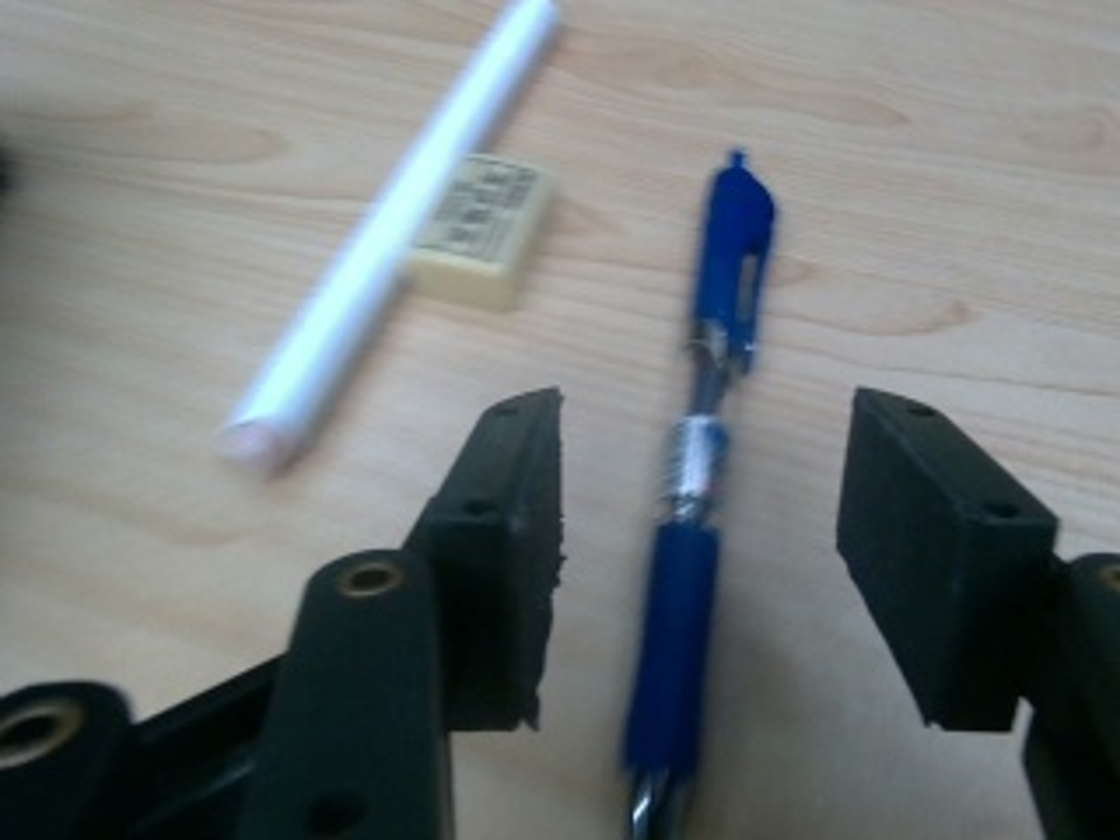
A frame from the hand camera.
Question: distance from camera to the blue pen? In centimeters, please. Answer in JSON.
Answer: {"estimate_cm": 11.3}

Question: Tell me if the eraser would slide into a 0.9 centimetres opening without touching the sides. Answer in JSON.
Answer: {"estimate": false}

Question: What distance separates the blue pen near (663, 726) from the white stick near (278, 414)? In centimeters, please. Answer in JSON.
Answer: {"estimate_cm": 8.6}

